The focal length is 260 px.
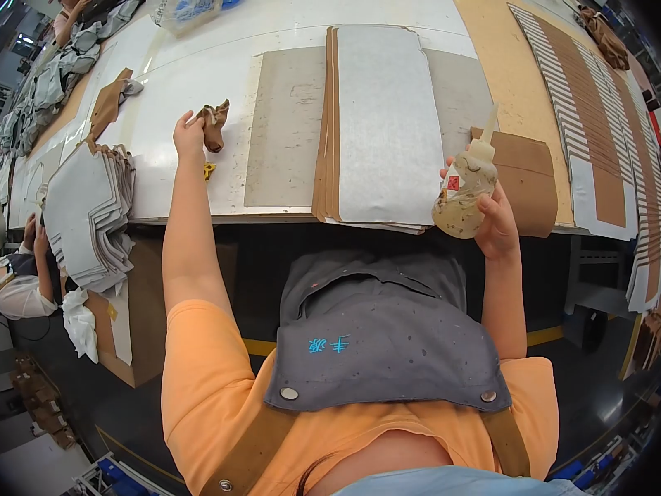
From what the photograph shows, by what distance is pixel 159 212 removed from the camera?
459mm

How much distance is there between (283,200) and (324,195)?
0.260 feet

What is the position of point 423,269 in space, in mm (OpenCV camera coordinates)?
(183, 43, 479)

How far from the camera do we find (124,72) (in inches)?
17.38

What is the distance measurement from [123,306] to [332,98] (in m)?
0.70

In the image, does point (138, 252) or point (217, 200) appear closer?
point (217, 200)

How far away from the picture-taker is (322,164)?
40.1 cm

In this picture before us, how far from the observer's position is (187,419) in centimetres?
13.7

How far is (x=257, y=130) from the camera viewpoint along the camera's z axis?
432mm

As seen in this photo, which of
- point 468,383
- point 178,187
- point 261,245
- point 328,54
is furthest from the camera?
point 261,245

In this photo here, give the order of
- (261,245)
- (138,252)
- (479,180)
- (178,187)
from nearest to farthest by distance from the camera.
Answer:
1. (479,180)
2. (178,187)
3. (138,252)
4. (261,245)

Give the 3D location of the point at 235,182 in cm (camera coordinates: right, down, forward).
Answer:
(-17.6, -12.1, 43.7)

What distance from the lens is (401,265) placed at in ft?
1.58

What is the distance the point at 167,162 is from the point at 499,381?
668 millimetres

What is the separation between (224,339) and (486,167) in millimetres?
323

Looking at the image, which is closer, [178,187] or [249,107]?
[178,187]

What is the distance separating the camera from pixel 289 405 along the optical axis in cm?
16.7

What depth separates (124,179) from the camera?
0.41 m

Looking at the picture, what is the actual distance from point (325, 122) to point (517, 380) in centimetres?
47.4

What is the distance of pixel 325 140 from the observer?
0.40m

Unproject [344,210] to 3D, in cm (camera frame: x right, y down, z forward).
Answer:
(2.2, -5.8, 39.3)

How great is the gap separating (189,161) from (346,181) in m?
0.25

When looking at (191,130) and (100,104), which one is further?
(100,104)
